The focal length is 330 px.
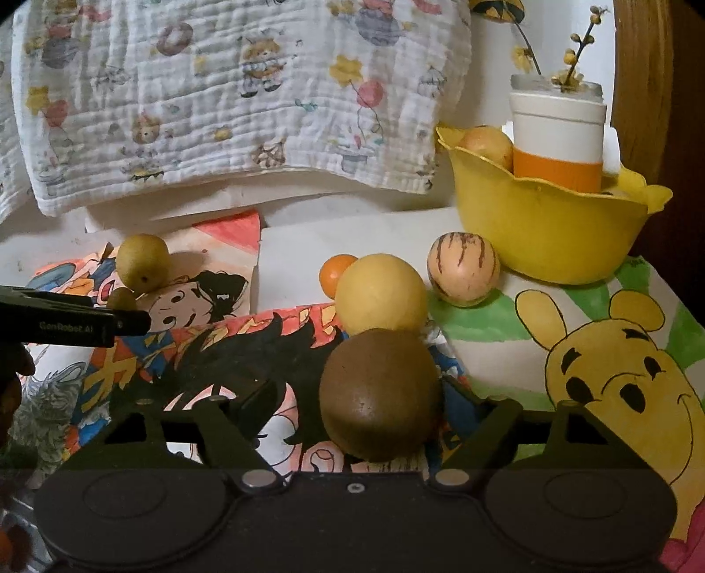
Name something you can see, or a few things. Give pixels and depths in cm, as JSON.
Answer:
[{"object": "kiwi", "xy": [379, 392], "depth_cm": 13.5}, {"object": "white-and-orange cup", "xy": [558, 141], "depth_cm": 18.5}, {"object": "yellow round fruit", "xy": [381, 293], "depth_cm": 17.7}, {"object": "printed cloth", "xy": [229, 97], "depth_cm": 24.0}, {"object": "yellow bowl", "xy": [542, 229], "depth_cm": 19.9}, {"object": "striped melon", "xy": [463, 269], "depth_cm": 20.8}]

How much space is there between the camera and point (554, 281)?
23.2 cm

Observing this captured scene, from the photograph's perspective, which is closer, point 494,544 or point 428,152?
point 494,544

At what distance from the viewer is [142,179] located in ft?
0.832

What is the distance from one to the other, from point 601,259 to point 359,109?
0.236m

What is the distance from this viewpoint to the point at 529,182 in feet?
0.573

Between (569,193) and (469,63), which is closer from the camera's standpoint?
(569,193)

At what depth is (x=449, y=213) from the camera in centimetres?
34.9

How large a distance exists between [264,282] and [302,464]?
6.54 inches

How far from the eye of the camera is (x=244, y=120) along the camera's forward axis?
0.838 feet

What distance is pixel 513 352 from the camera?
0.198 m

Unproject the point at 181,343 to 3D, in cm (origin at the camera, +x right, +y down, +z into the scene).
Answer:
(-12.8, 2.9, 21.6)

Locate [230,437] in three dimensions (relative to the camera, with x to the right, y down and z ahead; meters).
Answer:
(-0.030, 0.032, 0.069)

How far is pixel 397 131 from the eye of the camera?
10.63 inches

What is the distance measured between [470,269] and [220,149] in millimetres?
244

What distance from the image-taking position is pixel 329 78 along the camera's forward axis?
9.34 inches

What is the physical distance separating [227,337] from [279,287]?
0.067m

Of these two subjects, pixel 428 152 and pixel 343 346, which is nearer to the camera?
pixel 343 346
